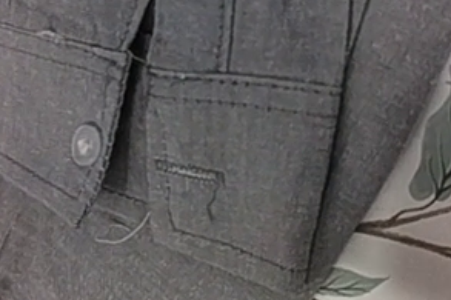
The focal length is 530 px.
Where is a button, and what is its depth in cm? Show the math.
Location: (88, 142)
Endpoints: (87, 123), (87, 165)
Apparent span = 165 - 123 = 42 px
Physical span ≈ 1.2 cm
Distance from the camera = focal length × physical span / apparent span = 530 × 1.2 / 42 = 15.1 cm
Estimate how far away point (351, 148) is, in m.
0.122
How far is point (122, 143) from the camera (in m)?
0.142
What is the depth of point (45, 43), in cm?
14.4
